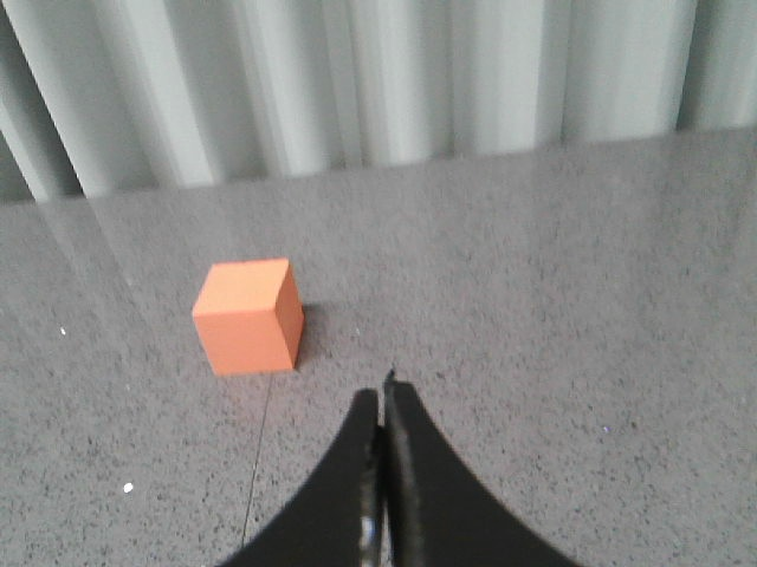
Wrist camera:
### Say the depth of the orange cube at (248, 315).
40 centimetres

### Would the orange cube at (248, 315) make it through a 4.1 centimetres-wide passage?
no

